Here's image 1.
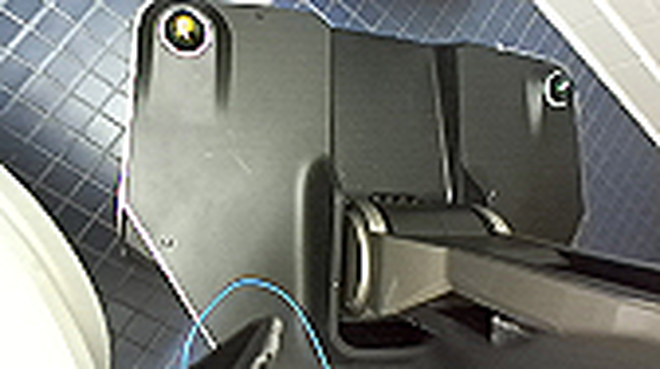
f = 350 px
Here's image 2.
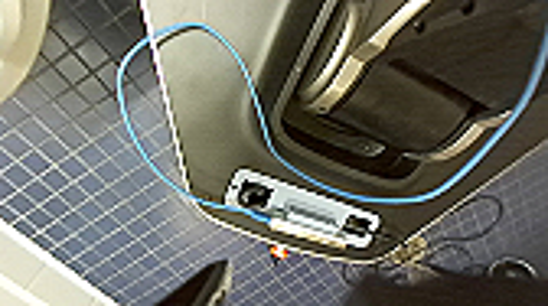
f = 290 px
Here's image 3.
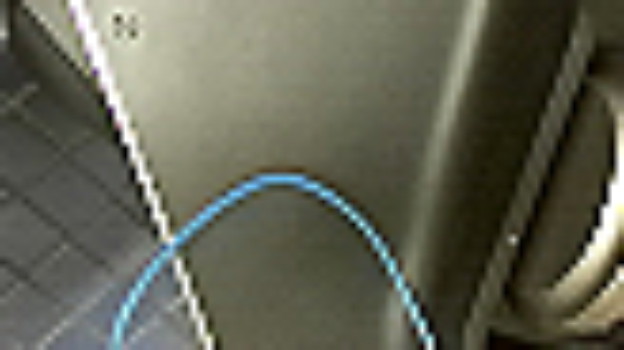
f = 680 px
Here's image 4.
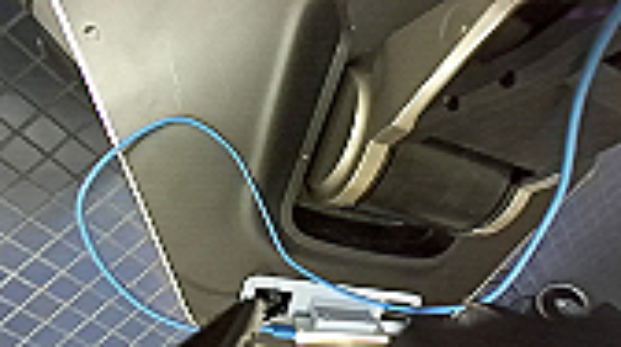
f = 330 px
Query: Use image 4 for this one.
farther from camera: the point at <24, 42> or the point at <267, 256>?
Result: the point at <24, 42>
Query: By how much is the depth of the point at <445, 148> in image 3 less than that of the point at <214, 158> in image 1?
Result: 3.0 inches
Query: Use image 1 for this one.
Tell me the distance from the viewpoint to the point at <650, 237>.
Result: about 42.1 inches
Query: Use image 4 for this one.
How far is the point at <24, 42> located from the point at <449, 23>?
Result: about 23.1 inches
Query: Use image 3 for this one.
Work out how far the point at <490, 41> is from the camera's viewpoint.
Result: about 12.3 inches
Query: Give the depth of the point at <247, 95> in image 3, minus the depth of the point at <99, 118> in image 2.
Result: -12.3 inches
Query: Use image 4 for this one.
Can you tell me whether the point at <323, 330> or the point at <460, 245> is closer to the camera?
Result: the point at <323, 330>
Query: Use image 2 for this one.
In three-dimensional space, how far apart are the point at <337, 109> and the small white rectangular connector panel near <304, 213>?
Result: about 5.9 inches
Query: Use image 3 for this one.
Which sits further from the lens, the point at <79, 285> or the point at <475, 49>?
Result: the point at <79, 285>
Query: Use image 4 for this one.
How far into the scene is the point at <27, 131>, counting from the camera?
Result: about 20.2 inches
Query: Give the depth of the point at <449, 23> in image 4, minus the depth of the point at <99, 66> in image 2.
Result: -15.8 inches
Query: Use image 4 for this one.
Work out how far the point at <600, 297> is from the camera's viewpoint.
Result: about 46.0 inches
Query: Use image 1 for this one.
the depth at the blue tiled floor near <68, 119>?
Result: about 24.2 inches
